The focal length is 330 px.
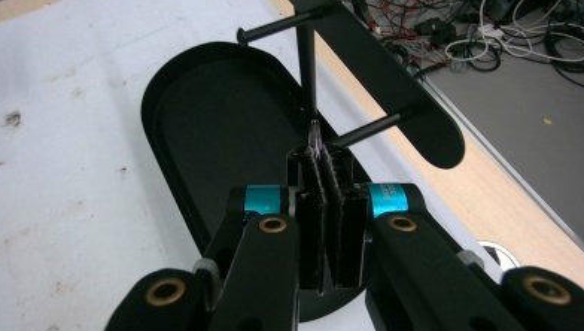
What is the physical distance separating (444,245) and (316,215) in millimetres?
30

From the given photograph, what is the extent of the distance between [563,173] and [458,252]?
1297mm

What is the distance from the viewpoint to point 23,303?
0.268 meters

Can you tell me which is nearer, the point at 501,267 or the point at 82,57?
the point at 501,267

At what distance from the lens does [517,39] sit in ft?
4.213

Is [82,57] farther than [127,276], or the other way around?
[82,57]

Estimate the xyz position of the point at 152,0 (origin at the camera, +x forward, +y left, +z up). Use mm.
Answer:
(429, 190, 224)

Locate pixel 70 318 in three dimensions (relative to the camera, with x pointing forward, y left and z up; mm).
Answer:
(262, 183, -126)

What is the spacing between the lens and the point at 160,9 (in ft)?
1.380

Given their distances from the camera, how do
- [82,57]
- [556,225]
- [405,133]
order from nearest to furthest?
[405,133] → [556,225] → [82,57]

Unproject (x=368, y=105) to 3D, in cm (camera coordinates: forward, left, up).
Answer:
(34.9, -8.2, 6.5)

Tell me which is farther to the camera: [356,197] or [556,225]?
[556,225]

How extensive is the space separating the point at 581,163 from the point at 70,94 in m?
1.396

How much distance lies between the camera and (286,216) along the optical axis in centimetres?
7.5

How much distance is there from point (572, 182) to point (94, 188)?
131.4 cm

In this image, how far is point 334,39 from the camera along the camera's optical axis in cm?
15.1

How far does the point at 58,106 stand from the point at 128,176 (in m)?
0.134

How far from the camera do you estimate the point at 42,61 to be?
386 mm

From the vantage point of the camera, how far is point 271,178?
1.022ft

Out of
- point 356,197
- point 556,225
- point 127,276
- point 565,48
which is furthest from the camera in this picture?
point 565,48

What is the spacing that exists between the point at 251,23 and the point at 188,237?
272 mm

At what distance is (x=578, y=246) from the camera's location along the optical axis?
30.1 centimetres

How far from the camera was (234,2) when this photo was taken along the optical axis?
422 millimetres
